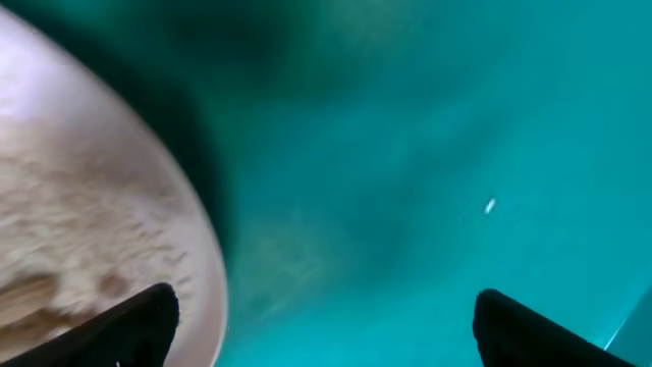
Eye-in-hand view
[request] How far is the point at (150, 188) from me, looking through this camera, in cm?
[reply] It's about 10.6 cm away.
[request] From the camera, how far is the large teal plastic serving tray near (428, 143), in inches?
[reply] The depth is 4.5 in.
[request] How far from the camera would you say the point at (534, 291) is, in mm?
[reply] It's roughly 155 mm from the lens.
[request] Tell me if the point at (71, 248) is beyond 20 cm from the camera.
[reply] no
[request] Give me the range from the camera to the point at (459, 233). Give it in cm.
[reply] Somewhere near 13.4 cm.
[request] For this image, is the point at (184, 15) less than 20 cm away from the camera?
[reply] yes
